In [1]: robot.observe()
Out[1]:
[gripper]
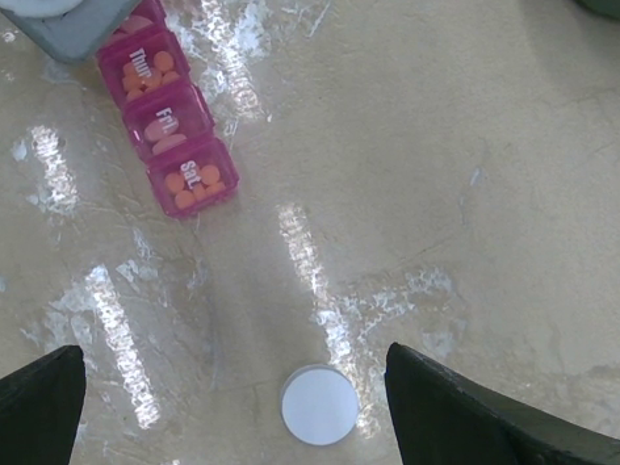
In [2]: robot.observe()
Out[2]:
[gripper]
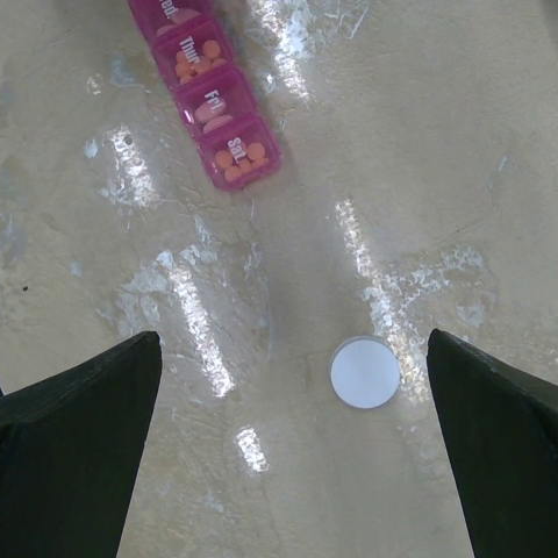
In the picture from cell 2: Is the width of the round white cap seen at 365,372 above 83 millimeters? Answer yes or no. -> no
